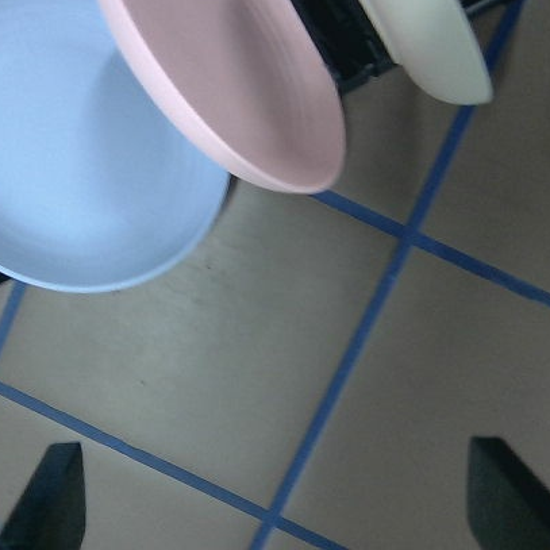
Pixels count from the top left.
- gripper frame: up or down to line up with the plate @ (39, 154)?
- up
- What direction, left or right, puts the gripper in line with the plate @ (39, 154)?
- left
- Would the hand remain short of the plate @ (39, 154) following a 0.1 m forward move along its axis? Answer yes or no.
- yes
